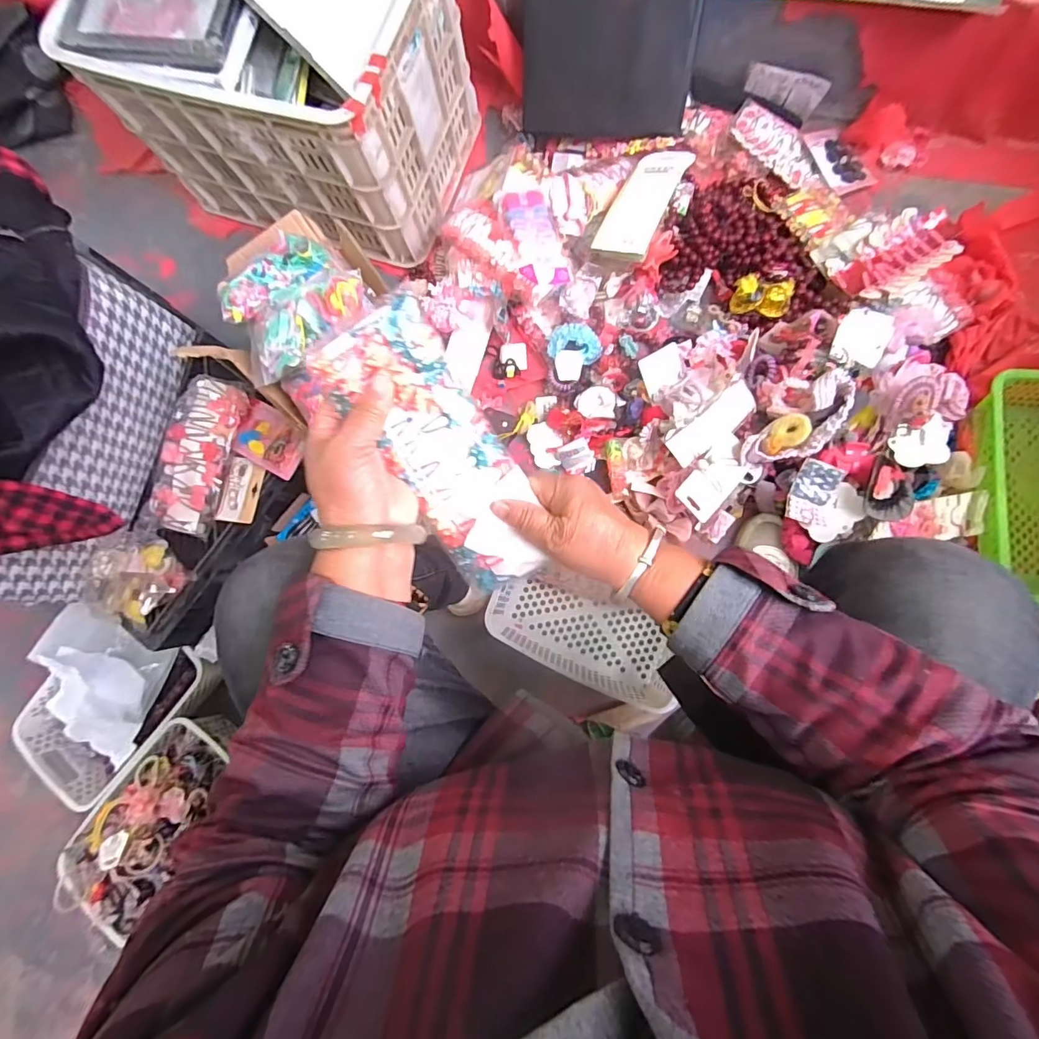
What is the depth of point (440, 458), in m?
0.34
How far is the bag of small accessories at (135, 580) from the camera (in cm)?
65.3
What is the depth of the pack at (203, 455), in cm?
68.1
